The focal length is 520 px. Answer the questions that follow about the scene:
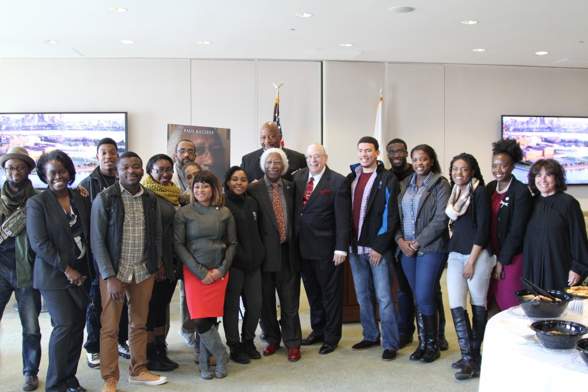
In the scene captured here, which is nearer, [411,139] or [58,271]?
[58,271]

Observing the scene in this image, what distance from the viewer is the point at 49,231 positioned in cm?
315

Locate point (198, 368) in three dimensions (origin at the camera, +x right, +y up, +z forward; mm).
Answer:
(-719, -1299, 3930)

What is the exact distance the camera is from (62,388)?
10.8ft

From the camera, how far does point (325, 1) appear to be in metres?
4.88

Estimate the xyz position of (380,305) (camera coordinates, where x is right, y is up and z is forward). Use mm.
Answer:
(681, -855, 4094)

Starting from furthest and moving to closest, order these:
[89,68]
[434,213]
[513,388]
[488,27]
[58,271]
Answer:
[89,68], [488,27], [434,213], [58,271], [513,388]

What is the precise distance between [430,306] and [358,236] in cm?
75

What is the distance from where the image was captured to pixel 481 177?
377cm

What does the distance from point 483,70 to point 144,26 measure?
5103 mm

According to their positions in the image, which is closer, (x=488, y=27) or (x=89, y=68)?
(x=488, y=27)

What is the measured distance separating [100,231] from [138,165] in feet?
1.62

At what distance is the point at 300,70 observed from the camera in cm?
764

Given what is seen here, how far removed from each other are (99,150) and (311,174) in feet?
5.38

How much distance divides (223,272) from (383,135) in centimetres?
461

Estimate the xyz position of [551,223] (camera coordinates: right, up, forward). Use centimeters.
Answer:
(166, -18, 338)

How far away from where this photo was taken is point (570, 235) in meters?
3.37

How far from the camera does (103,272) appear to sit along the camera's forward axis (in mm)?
3240

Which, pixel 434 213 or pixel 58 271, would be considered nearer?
pixel 58 271

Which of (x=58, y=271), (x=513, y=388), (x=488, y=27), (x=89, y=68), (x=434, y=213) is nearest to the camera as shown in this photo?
(x=513, y=388)

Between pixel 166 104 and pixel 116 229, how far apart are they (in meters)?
4.52

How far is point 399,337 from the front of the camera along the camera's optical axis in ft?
14.3

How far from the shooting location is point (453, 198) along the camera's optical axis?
374 centimetres
